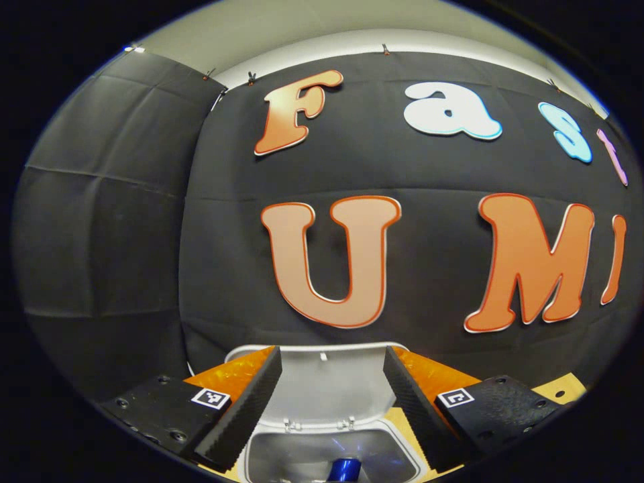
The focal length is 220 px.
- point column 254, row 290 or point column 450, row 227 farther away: point column 254, row 290
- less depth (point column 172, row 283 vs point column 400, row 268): point column 400, row 268
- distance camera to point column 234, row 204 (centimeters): 55
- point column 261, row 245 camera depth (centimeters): 53
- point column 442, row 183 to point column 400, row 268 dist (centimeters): 22
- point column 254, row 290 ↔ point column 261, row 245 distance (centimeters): 13
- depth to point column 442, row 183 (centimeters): 37
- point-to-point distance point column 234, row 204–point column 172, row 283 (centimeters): 33
